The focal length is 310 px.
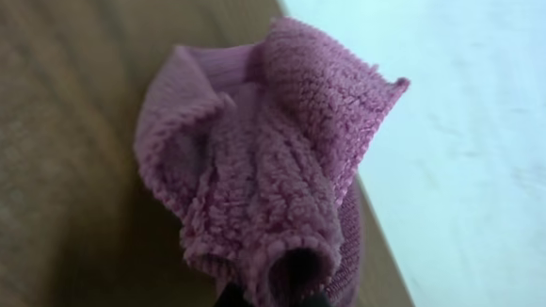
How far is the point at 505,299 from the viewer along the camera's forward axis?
0.317 m

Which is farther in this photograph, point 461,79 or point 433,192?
point 433,192

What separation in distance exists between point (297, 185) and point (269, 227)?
0.050 feet

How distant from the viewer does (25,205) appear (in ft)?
0.345

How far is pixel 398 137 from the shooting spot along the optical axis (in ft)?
0.882

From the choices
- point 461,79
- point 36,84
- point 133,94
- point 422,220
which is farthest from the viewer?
point 422,220

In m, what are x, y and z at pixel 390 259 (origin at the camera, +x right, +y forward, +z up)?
(0.117, 0.305, -0.106)

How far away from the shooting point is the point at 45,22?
0.114m

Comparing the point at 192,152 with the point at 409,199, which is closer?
the point at 192,152

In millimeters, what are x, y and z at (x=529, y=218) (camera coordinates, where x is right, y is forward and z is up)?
(227, 269, -57)

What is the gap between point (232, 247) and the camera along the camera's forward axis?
0.271ft

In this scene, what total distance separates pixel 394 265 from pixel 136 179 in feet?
0.907

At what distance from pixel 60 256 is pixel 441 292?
1.204 feet

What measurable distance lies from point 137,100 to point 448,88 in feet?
0.748

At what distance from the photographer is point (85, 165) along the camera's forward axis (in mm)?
119

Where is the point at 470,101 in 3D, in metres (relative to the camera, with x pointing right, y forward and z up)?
(0.156, 0.242, 0.041)

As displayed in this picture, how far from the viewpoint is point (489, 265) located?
302 millimetres

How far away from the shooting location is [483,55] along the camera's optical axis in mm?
225

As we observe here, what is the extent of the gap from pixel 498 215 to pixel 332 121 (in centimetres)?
26.2

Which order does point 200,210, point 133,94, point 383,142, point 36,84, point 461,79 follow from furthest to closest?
point 383,142 > point 461,79 > point 133,94 > point 36,84 > point 200,210

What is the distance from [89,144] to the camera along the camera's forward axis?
0.121 m

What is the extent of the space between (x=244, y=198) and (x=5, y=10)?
0.108 metres

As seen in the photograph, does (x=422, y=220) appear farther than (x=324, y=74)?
Yes
